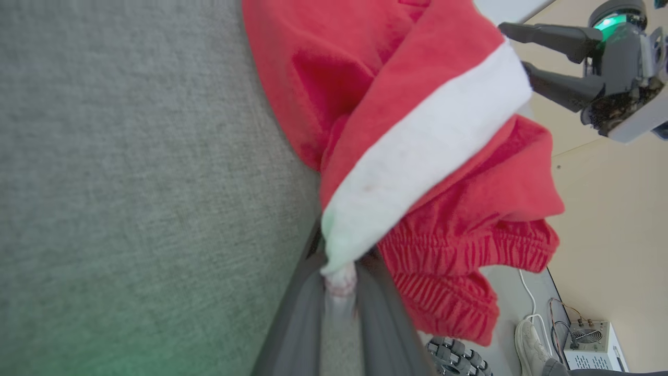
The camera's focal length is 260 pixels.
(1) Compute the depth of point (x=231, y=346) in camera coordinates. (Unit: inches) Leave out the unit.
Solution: 2.9
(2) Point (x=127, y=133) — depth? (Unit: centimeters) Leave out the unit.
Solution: 7.1
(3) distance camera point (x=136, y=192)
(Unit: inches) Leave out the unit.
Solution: 2.7
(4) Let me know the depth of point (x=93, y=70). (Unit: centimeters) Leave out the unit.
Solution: 6.9
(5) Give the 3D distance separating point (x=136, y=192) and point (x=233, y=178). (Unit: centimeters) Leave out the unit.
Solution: 2.7
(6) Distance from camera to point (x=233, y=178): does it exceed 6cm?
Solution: Yes.
